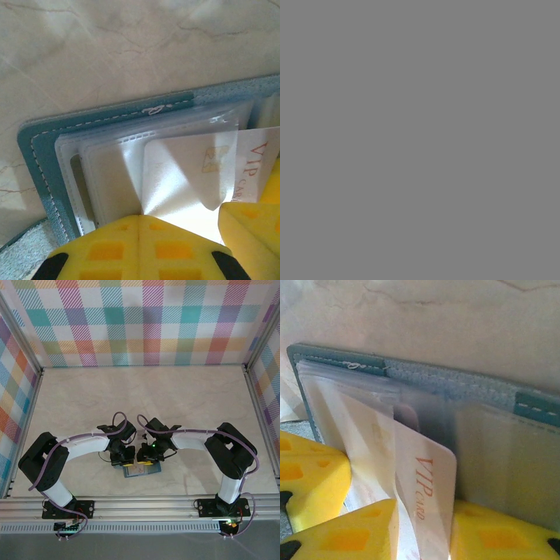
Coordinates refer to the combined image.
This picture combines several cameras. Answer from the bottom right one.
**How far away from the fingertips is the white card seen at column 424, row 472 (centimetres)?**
2.4 cm

